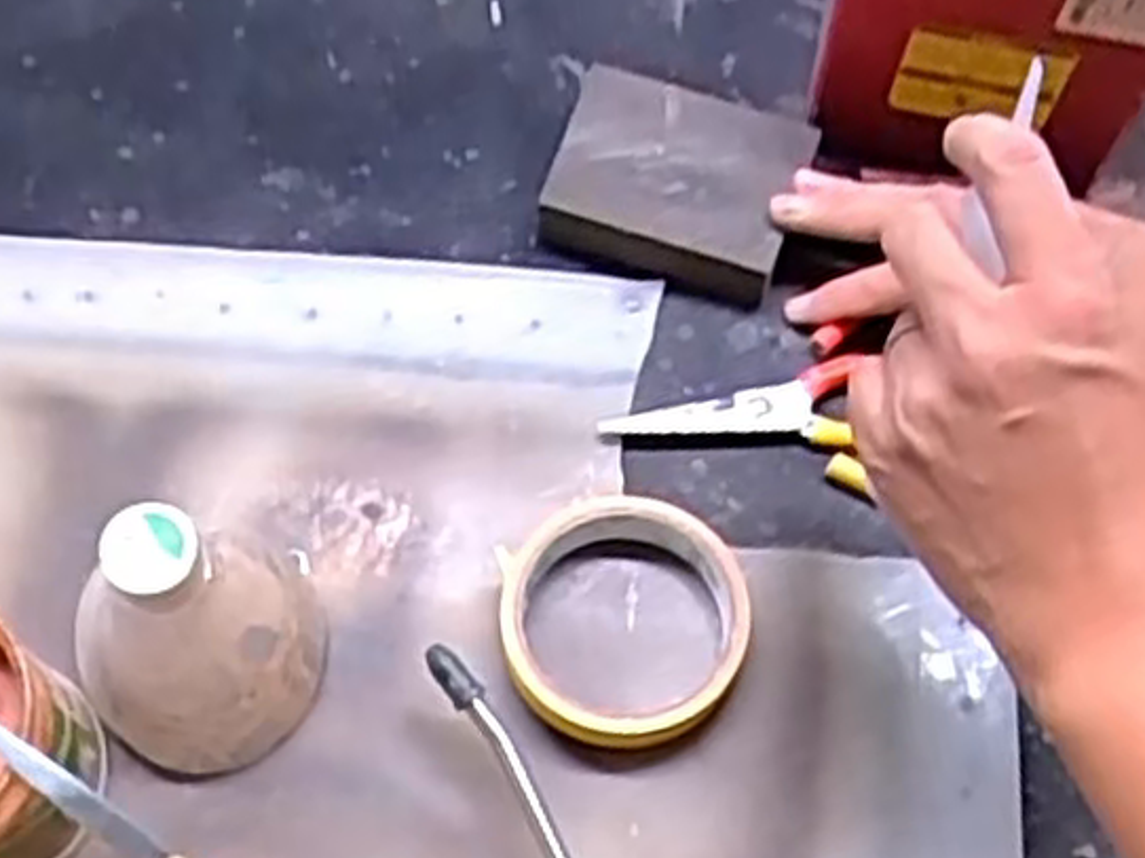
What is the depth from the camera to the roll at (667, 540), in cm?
54.9
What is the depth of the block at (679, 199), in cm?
61.4
